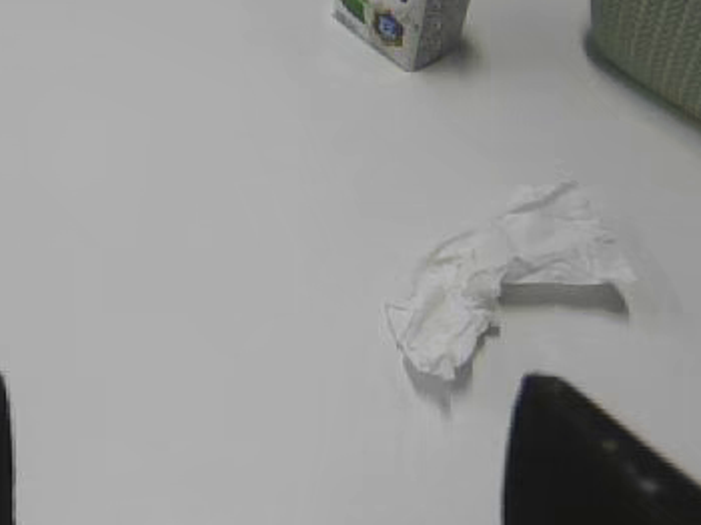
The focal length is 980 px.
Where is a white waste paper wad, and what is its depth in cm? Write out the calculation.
Position in the image: (547, 237)
Opposite edges: (392, 336), (599, 222)
Apparent span = sqrt((599 - 392)^2 + (336 - 222)^2) = 236 px
Real span: about 10.7 cm
Depth = focal length * real span / apparent span = 980 * 10.7 / 236 = 44.4 cm
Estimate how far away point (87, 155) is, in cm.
49.0
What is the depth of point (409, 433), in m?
0.388
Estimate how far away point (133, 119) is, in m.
0.507
